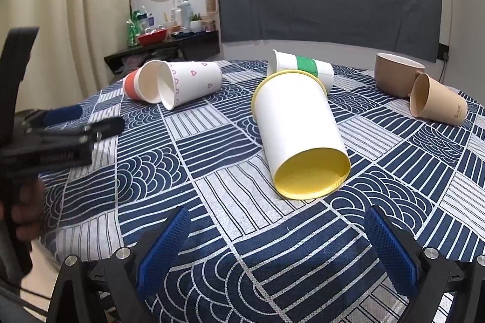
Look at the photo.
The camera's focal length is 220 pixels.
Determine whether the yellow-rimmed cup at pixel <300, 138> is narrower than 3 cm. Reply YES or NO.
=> NO
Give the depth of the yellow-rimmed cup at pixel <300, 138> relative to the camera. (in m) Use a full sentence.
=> The distance from the camera to the yellow-rimmed cup at pixel <300, 138> is 0.131 m.
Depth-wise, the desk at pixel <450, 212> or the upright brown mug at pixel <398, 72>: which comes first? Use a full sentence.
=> For the desk at pixel <450, 212> versus the upright brown mug at pixel <398, 72>, closer to the camera is the desk.
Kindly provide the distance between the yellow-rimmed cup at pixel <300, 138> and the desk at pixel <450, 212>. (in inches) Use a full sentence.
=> The desk at pixel <450, 212> lies at a distance from the yellow-rimmed cup at pixel <300, 138> of about 5.8 in.
